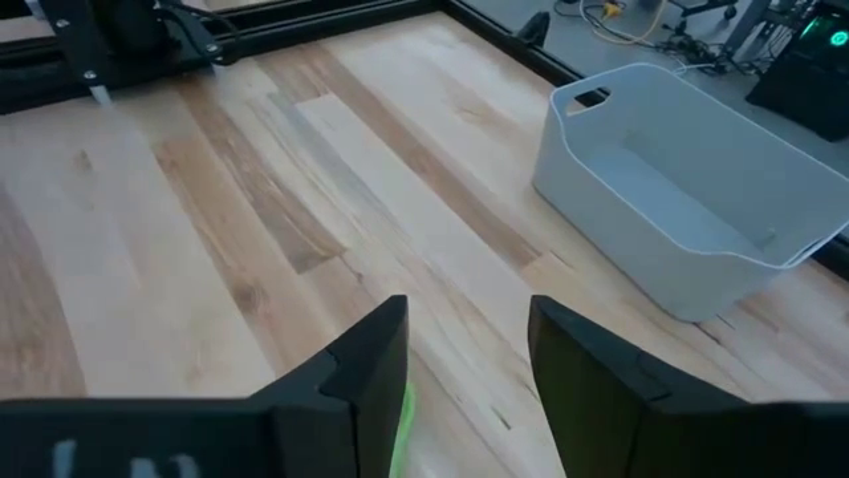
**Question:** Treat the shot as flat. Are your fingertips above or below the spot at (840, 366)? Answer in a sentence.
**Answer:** The fingertips appear above the spot at (840, 366) in the shot.

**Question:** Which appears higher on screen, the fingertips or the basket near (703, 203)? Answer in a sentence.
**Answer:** In the photo, the basket near (703, 203) appears higher than the fingertips.

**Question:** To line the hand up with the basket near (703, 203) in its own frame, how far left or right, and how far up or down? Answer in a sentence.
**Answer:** It's 23.1 centimeters to the right and 4.6 centimeters down in the gripper's frame.

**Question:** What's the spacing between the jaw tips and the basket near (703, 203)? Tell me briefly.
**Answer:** 36.2 centimeters, roughly.

